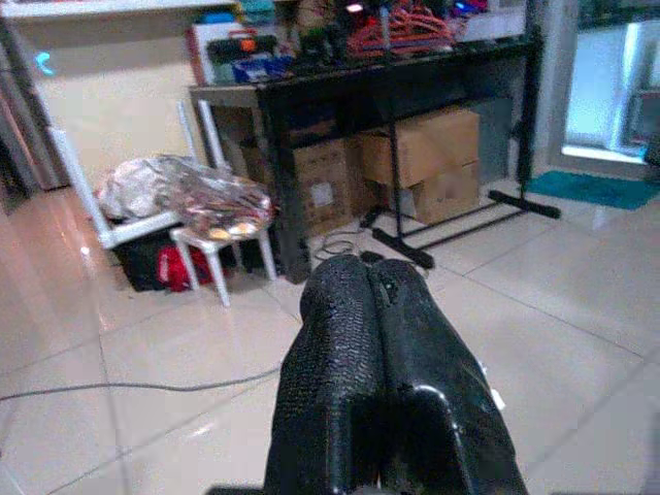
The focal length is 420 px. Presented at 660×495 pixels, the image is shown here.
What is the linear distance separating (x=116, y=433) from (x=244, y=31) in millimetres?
1422

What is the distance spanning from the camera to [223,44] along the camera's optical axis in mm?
1535

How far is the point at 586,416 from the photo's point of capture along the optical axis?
879 millimetres

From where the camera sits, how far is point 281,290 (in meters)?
1.444

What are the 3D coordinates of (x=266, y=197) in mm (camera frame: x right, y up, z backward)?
(-222, 153, -1358)

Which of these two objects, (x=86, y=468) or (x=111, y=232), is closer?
(x=86, y=468)

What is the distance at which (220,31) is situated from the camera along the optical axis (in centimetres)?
160.0

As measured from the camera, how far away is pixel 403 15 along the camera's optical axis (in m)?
1.279

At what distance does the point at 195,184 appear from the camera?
1.238m

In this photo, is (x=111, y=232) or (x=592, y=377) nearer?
(x=592, y=377)

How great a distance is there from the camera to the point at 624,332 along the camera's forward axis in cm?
106.8

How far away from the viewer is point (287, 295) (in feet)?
4.636

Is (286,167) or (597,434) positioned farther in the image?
(286,167)

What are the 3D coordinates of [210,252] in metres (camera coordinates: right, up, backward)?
(-0.383, -0.021, -1.296)

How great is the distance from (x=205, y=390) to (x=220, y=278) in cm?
37.6

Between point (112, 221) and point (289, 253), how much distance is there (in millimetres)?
664

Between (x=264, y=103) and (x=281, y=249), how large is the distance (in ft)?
1.593

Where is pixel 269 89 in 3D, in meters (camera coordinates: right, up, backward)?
(-0.190, 0.445, -1.209)

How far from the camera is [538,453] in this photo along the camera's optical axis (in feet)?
2.708

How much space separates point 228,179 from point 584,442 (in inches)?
42.57

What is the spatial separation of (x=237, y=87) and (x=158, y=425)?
3.168 feet
